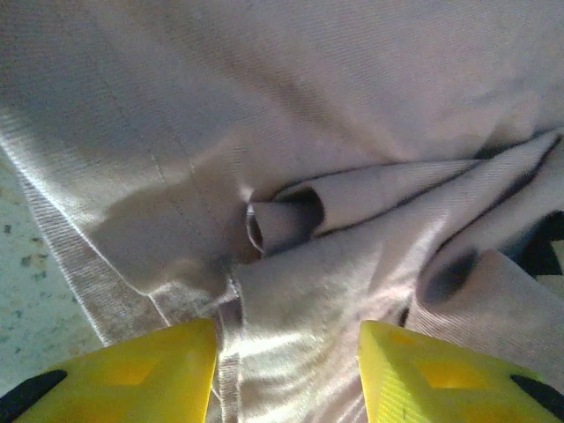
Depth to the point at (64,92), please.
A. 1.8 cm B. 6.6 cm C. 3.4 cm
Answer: B.
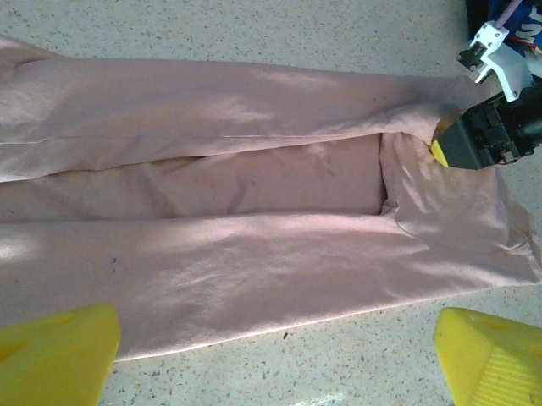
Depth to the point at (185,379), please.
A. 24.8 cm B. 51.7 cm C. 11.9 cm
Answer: A.
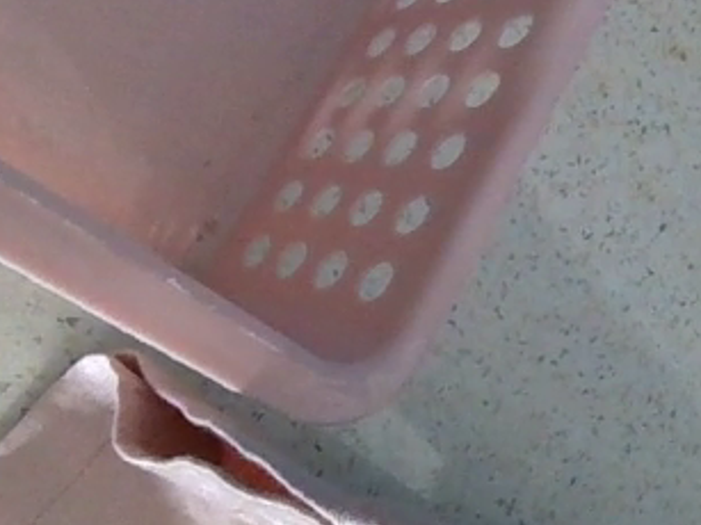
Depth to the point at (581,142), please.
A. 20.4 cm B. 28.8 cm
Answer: B.
